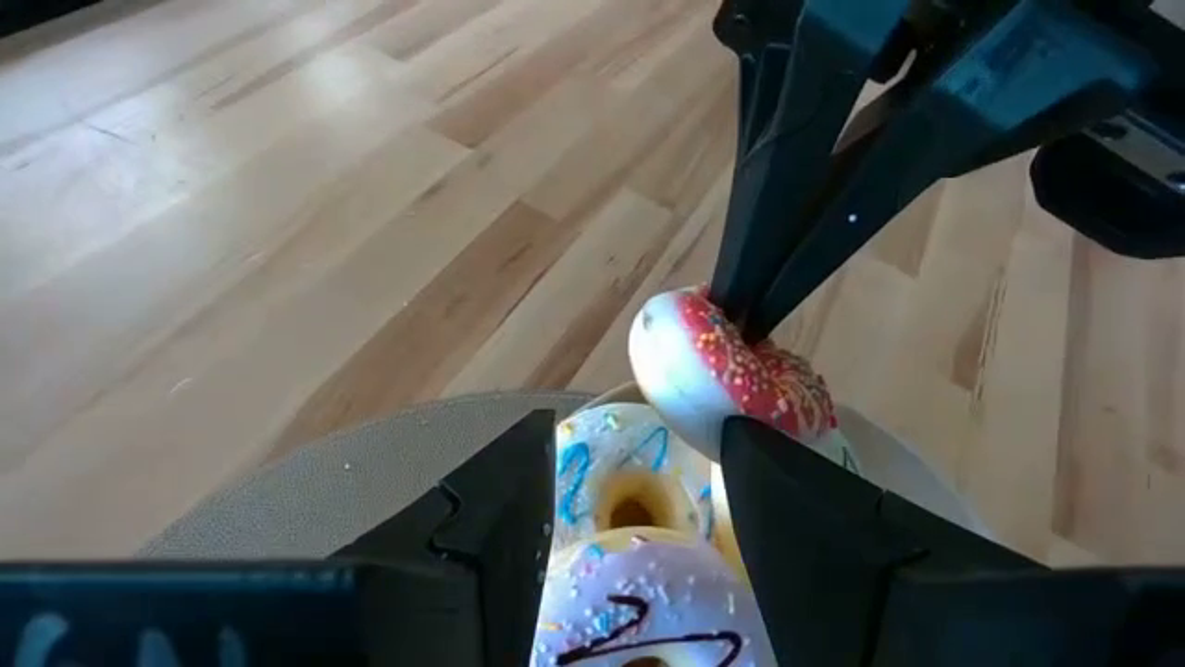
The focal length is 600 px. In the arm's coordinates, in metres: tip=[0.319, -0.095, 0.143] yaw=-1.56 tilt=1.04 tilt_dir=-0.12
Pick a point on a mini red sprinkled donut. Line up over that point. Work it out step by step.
Mini red sprinkled donut: pixel (710, 378)
Where the gripper would land: (583, 565)
Error right in the image: about 0.008 m
Error up in the image: about 0.008 m
Image right, in the arm's axes = (cos(yaw), sin(yaw)) = (cos(-1.56), sin(-1.56)) = (0.011, -1.000)
Image up, in the arm's axes = (-sin(yaw), cos(yaw)) = (1.000, 0.011)
Move = error right * image right + error up * image up = 0.008 * (0.011, -1.000) + 0.008 * (1.000, 0.011) = (0.008, -0.008) m
New position = tip + move = (0.319, -0.095) + (0.008, -0.008) = (0.327, -0.103) m
Length of the move = sqrt(0.008^2 + (-0.008)^2) = 0.011 m
Lined up before moving (within 0.02 m)? 0.011 < 0.02, so yes
